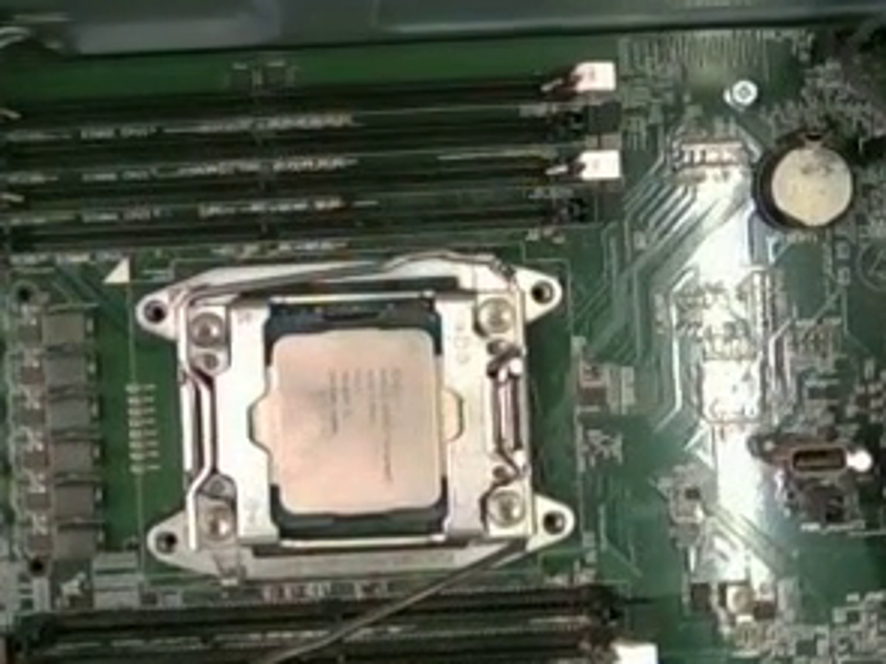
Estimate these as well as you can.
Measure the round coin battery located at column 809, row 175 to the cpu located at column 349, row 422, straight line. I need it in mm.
126 millimeters
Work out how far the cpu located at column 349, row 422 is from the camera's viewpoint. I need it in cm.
Looks like 28 centimeters.
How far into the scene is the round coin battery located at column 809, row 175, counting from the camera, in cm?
Roughly 29 centimeters from the viewpoint.
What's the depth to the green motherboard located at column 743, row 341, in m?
Looks like 0.29 meters.
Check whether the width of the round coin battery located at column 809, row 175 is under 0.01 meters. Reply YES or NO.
NO
